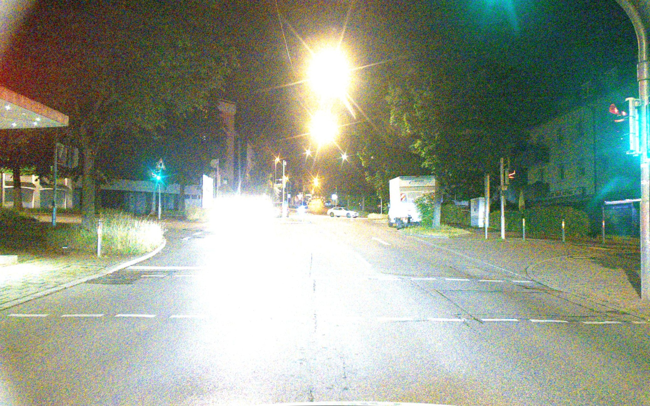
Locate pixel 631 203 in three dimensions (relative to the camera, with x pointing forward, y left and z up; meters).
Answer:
(32.87, -18.13, -0.24)

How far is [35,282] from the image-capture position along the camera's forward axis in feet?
32.1

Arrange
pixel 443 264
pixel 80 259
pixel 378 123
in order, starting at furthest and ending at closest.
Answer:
1. pixel 378 123
2. pixel 443 264
3. pixel 80 259

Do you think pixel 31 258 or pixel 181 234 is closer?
pixel 31 258

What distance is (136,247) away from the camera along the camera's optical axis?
14913mm

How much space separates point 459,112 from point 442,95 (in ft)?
8.61

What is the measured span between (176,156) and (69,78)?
1182 inches

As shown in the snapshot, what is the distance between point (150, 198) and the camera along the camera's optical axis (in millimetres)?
61885

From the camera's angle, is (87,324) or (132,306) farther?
(132,306)

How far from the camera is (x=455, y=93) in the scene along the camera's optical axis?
25251 millimetres

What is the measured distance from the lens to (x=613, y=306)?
8.56m

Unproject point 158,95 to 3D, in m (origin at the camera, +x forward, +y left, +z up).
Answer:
(20.91, 6.55, 3.80)

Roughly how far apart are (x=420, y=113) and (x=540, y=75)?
652 centimetres

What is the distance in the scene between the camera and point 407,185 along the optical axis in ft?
104

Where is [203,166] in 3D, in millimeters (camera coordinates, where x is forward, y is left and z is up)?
(49342, 11473, 2864)

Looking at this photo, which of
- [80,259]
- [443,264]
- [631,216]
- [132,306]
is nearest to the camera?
[132,306]

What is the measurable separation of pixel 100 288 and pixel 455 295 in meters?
6.20

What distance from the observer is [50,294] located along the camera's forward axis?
350 inches

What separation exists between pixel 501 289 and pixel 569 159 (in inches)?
1337

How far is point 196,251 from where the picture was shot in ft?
55.6

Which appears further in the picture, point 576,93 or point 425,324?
point 576,93

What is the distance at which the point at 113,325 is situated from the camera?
22.2 feet

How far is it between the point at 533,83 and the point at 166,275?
21449mm
